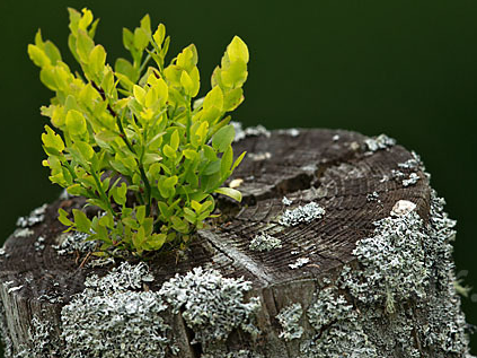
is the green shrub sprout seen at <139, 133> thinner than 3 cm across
nope
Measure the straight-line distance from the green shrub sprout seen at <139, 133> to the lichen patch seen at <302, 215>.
7.4 cm
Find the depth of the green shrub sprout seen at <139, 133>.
40.4 cm
